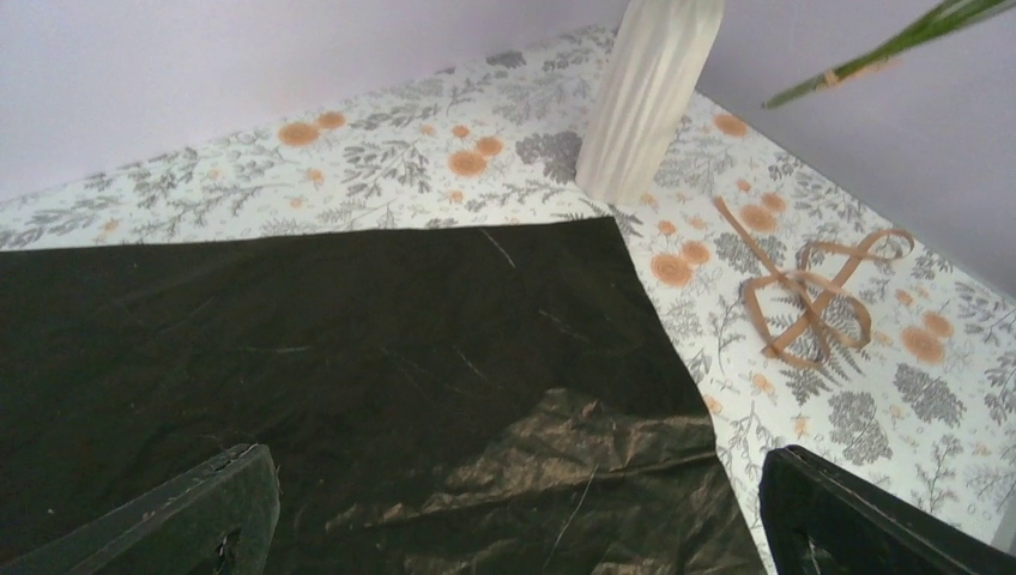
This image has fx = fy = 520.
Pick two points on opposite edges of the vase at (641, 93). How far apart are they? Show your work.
Physical span ≈ 7.8 cm
Edge pixels: (602, 79), (684, 109)
Span in the image = √((684 - 602)² + (109 - 79)²) = 87 px
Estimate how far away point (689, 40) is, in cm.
40.9
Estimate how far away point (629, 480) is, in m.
0.372
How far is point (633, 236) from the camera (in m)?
0.526
